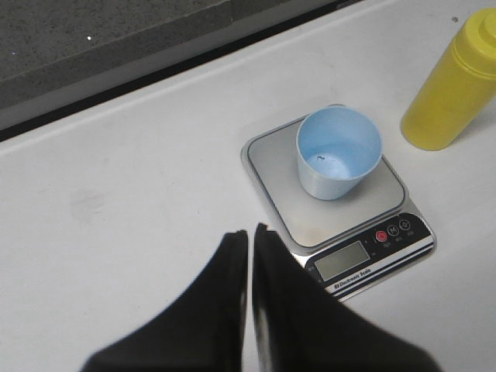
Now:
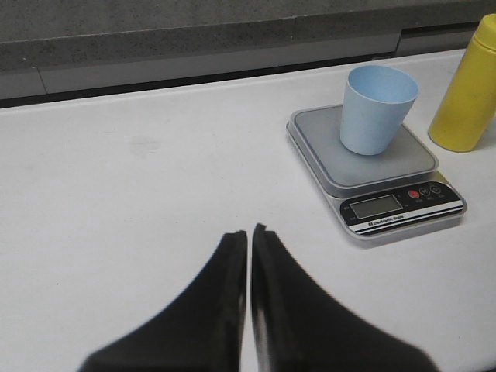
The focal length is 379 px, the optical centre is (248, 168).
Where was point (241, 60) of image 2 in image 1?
[176, 53]
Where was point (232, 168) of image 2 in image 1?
[187, 220]
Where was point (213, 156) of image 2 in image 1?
[165, 206]
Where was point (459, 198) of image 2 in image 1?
[430, 231]
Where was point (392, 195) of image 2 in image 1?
[359, 242]
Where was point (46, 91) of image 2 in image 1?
out of view
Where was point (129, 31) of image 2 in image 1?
[24, 71]
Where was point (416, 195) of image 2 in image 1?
[384, 237]
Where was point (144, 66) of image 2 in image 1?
[60, 93]
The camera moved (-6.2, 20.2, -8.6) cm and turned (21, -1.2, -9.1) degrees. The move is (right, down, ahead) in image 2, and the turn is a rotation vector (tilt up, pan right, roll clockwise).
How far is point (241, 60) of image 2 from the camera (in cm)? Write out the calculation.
Match in image 1: (176, 53)
Lens distortion: small
Corrected for the turn = (176, 53) rotated by (-21, 1.2, 9.1) degrees = (195, 186)
Parallax in y = 186 - 60 = 126 px
Pixels from centre = 186 - 168 = 18 px
Depth = (focal length * move down - pixels from centre * move ahead) / parallax = (379 * 20.2 - 18 * (-8.6)) / 126 = (7655.8 - (-154.8)) / 126 = 7810.6 / 126 = 62.0 cm
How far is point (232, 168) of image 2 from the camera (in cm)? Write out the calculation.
Match in image 1: (187, 220)
Lens distortion: small
Corrected for the turn = (187, 220) rotated by (-21, 1.2, 9.1) degrees = (168, 364)
Parallax in y = 364 - 168 = 196 px
Pixels from centre = 364 - 168 = 196 px
Depth = (focal length * move down - pixels from centre * move ahead) / parallax = (379 * 20.2 - 196 * (-8.6)) / 196 = (7655.8 - (-1685.6)) / 196 = 9341.4 / 196 = 47.7 cm
